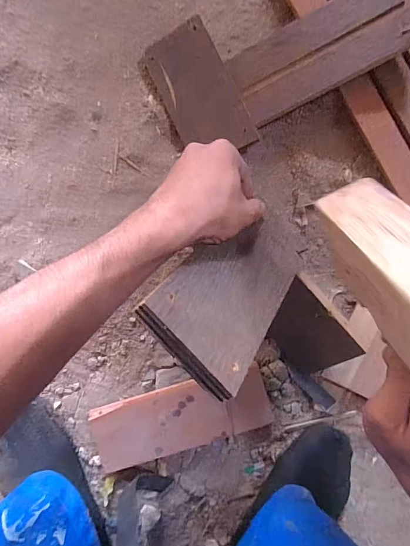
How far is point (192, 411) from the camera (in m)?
0.42
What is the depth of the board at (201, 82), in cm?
39.7
